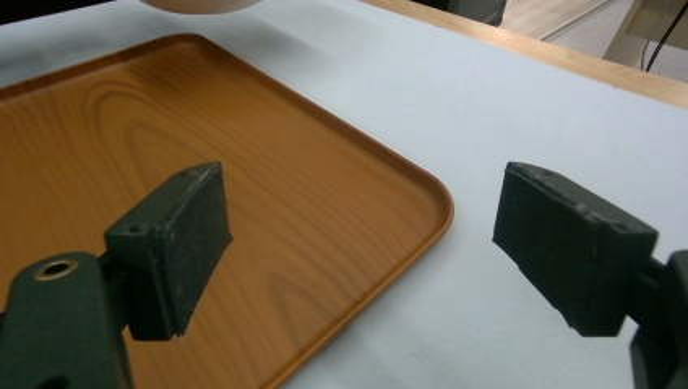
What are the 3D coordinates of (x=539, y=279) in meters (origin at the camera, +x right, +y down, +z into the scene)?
(0.050, 0.022, 0.089)

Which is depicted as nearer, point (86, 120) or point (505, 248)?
point (505, 248)

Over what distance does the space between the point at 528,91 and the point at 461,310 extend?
240 millimetres

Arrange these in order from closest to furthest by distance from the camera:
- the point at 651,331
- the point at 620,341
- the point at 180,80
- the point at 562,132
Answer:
the point at 651,331
the point at 620,341
the point at 562,132
the point at 180,80

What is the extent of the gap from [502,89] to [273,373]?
1.004 ft

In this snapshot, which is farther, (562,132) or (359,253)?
(562,132)

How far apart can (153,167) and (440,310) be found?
22.2cm

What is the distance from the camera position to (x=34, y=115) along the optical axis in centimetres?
31.1

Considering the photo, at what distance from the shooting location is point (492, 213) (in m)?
0.23

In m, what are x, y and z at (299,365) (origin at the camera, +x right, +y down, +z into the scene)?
(-0.020, 0.077, 0.158)

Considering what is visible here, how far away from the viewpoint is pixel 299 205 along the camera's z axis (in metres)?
0.23

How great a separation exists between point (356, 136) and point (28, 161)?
0.25 m

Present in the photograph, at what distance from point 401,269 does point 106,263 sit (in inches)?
5.64

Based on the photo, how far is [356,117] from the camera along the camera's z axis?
30.5 centimetres

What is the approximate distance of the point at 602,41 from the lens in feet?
5.67

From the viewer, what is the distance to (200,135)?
0.29 meters

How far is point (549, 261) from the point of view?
8.5cm

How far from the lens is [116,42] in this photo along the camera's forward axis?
0.43 metres

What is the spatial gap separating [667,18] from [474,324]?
5.094ft

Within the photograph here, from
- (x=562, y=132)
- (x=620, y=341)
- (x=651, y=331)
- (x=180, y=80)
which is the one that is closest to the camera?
(x=651, y=331)

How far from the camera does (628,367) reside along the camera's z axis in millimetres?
159

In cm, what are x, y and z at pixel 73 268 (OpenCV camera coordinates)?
(-5.0, 1.4, 6.5)

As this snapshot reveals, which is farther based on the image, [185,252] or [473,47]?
[473,47]
